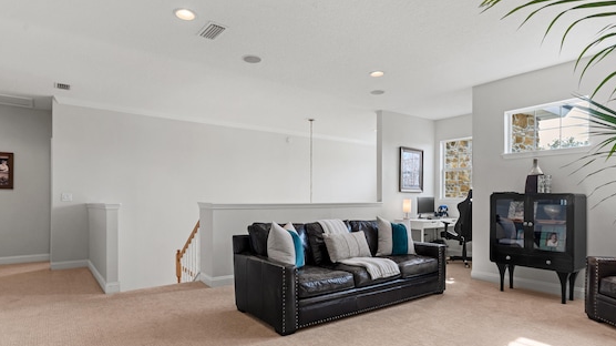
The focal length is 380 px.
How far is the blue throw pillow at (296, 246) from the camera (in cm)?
361.1
